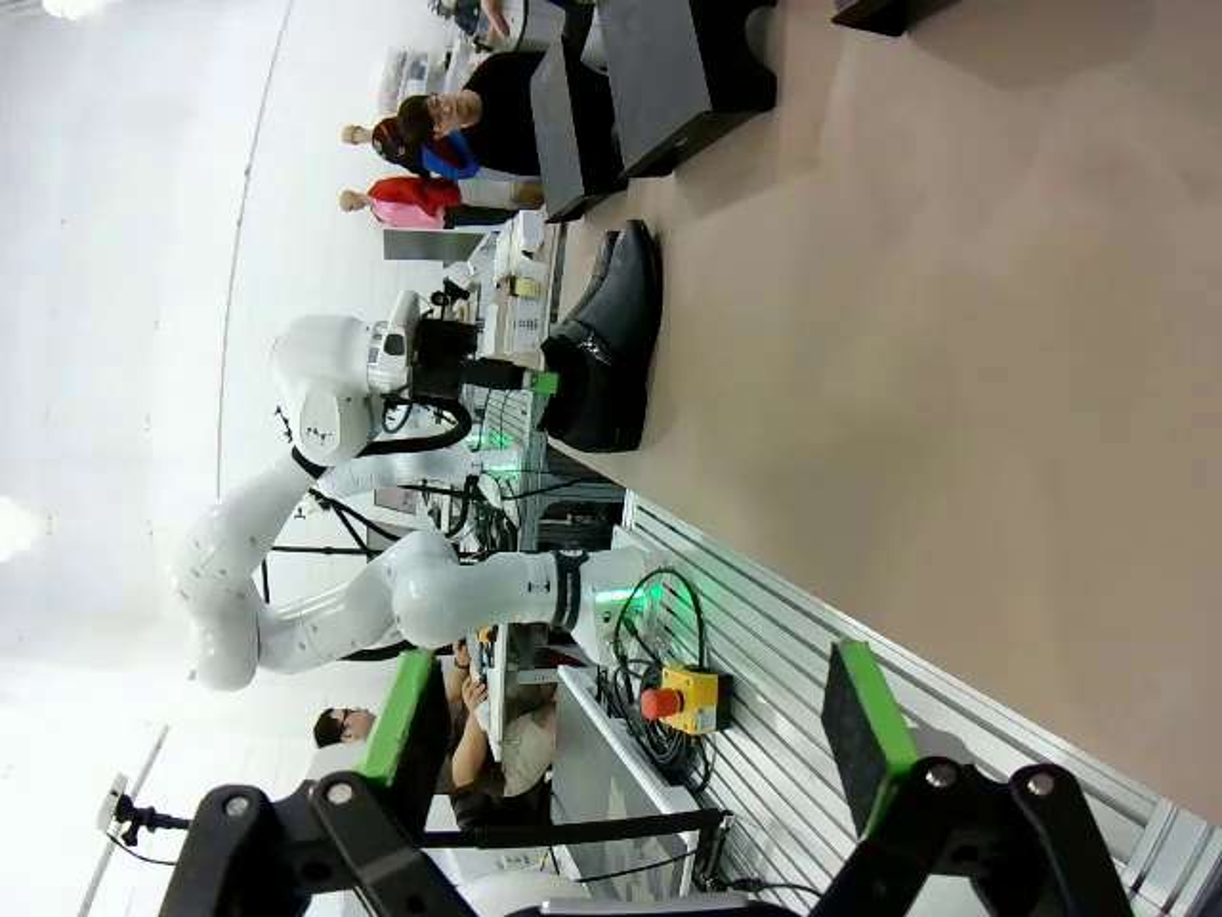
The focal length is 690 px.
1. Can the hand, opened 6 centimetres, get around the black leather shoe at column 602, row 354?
no
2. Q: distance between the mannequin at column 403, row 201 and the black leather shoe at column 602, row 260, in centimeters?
417.2 centimetres
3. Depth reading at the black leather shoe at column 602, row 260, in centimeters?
83.3 centimetres
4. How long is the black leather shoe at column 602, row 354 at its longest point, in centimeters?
24.7 centimetres
